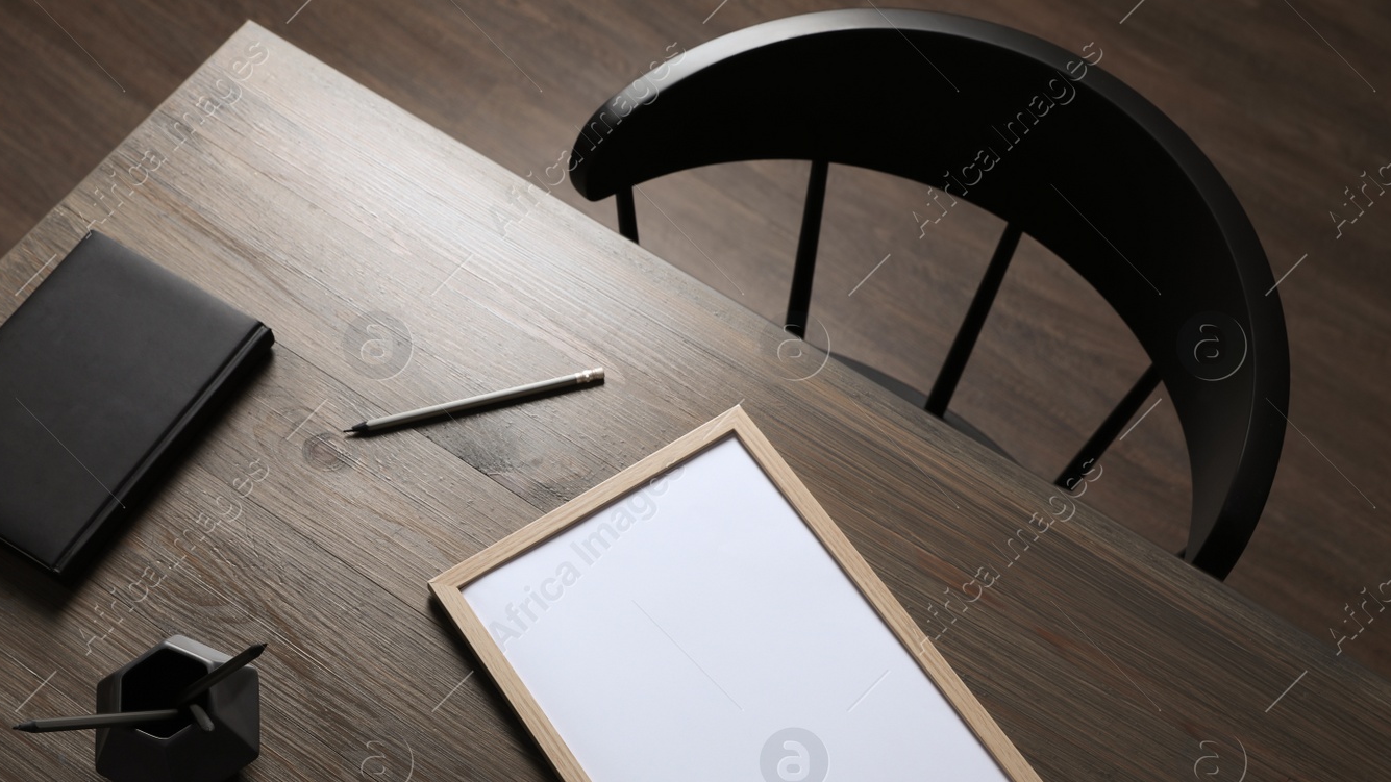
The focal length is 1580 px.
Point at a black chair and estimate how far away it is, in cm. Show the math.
Position in the image: (1006, 169)
Opposite edges: (705, 44), (1286, 364)
Apparent size = sqrt((1286 - 705)^2 + (364 - 44)^2) = 663 px
Physical size: about 45.4 cm
Distance = focal length * physical size / apparent size = 1580 * 45.4 / 663 = 108.2 cm
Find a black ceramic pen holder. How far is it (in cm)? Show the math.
Position in the image: (178, 739)
Opposite edges: (95, 768), (257, 679)
Apparent size = sqrt((257 - 95)^2 + (768 - 679)^2) = 185 px
Physical size: about 10.4 cm
Distance = focal length * physical size / apparent size = 1580 * 10.4 / 185 = 88.8 cm
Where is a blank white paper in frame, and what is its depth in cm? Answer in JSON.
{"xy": [739, 706], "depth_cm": 93.6}
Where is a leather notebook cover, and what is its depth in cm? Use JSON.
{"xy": [77, 401], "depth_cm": 97.5}
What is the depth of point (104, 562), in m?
0.966
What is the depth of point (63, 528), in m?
0.948
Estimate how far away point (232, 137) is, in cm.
107.1
